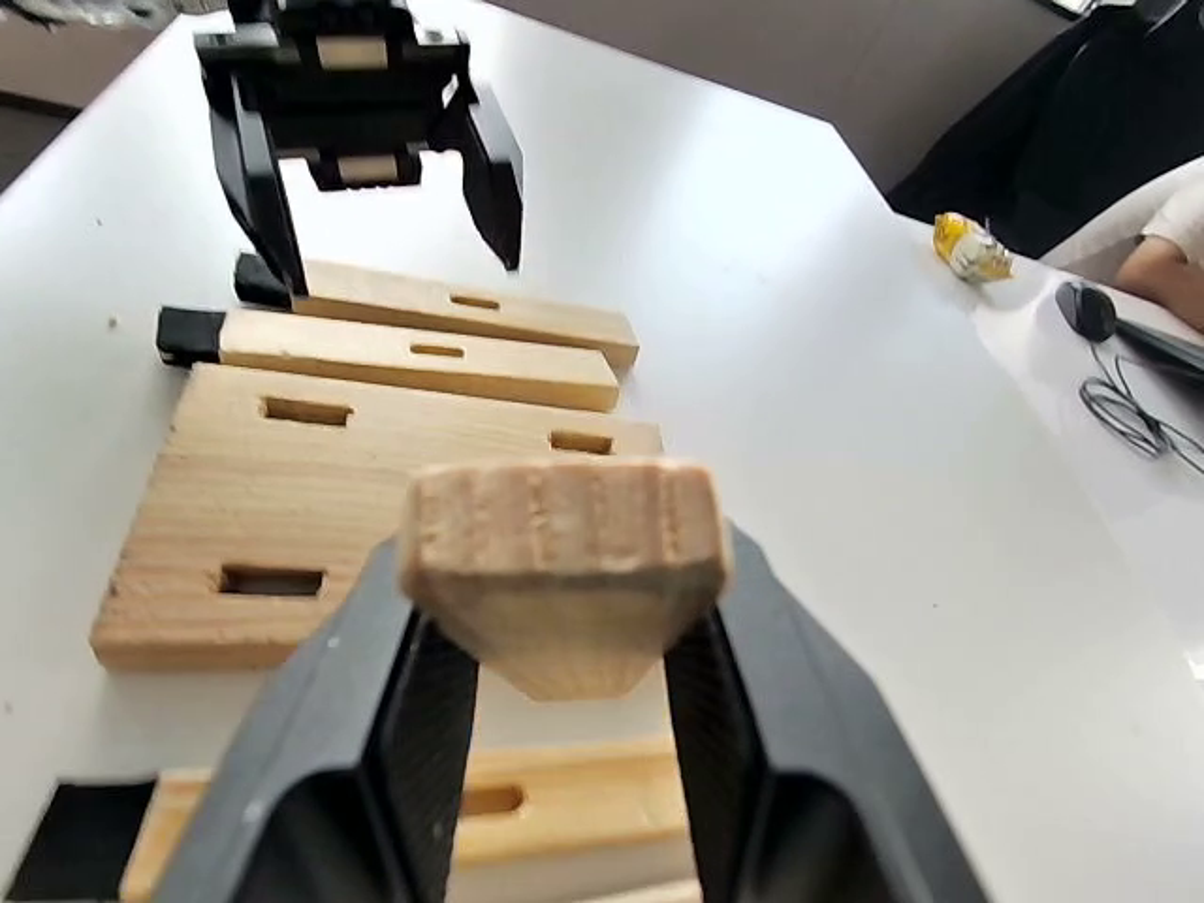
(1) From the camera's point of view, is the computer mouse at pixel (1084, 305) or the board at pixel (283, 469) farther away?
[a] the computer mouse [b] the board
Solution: a
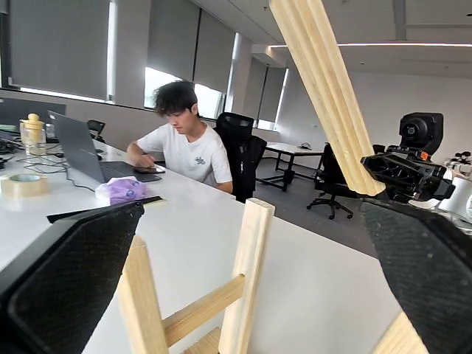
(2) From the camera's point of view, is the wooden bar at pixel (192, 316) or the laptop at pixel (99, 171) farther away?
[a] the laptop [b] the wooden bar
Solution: a
